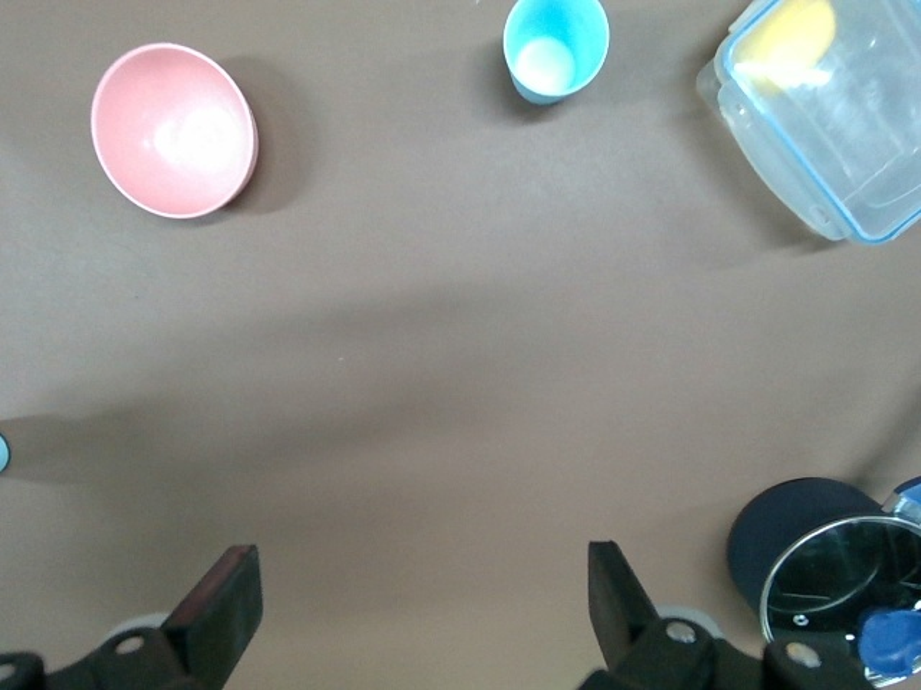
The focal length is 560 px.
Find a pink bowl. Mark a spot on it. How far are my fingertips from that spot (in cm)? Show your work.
Where the fingertips would meet: at (427, 549), depth ≈ 16.4 cm
Pink bowl: at (173, 130), depth ≈ 49.2 cm
Forward = object depth - fingertip depth = 49.2 - 16.4 = 32.8 cm
Right of the fingertips ≈ -24.8 cm
Down from the fingertips ≈ -25.3 cm
Distance = √(forward² + right² + down²) = √(32.8² + (-24.8)² + (-25.3)²) = 48.3 cm
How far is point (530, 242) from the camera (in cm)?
51.2
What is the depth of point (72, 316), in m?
0.544
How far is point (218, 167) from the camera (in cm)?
49.9
